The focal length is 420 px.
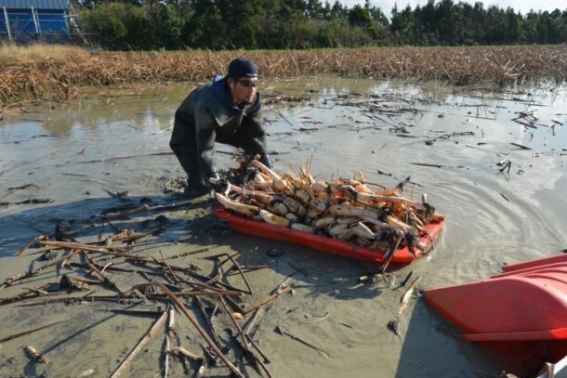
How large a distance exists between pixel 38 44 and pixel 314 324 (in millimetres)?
25983

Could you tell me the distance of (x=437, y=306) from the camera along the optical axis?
10.8 feet

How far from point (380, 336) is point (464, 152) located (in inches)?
200

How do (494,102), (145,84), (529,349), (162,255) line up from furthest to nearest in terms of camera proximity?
1. (145,84)
2. (494,102)
3. (162,255)
4. (529,349)

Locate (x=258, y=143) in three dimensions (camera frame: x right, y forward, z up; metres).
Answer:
(-0.29, 5.41, 0.59)

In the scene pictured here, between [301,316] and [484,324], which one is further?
[301,316]

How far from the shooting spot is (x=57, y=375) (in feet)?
9.78

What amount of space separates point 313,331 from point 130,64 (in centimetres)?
1653

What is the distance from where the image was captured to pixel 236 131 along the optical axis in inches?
211

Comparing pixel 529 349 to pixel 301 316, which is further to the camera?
pixel 301 316

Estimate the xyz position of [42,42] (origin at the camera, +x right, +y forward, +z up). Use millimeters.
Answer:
(-14288, 26557, 8916)

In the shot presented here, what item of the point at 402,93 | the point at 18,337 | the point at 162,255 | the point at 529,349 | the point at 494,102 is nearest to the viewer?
the point at 529,349

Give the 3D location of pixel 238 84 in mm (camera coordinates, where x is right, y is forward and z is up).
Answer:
(-482, 4684, 1164)

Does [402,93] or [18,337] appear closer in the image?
[18,337]

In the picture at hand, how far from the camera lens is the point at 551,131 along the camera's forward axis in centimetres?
831

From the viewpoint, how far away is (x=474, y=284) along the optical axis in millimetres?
3047

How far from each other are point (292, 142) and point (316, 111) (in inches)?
133

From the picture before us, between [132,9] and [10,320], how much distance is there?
3591cm

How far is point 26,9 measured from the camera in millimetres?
35919

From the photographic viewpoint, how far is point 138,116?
11.5 metres

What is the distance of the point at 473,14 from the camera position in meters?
44.8

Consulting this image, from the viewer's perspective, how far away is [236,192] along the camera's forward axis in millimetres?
4802

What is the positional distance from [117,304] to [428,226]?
282 centimetres
